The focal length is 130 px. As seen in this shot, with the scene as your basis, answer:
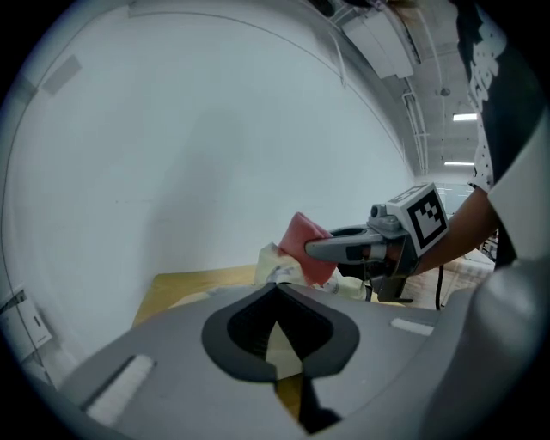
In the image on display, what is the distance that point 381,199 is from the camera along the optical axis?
113.9 cm

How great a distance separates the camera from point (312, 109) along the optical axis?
1.875ft

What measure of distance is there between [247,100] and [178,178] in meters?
0.405

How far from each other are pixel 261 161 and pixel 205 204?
0.262 meters

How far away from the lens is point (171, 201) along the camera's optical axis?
1.134 feet

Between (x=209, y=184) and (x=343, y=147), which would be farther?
(x=343, y=147)

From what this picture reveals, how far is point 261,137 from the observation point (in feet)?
1.527

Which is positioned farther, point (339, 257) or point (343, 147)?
point (343, 147)

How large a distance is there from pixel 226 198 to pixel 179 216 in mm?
168

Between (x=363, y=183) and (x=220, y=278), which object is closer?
(x=220, y=278)

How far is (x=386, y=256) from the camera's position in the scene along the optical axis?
12.8 cm

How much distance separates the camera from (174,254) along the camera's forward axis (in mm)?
365

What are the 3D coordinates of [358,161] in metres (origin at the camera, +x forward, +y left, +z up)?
(0.830, -0.621, 0.430)

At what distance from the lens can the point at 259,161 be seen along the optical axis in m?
0.473

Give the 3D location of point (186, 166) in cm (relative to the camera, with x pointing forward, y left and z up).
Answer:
(35.5, 28.8, 16.9)

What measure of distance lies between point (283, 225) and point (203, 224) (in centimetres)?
31.8

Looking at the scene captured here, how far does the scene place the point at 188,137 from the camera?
341mm

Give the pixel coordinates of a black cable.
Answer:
(439, 287)
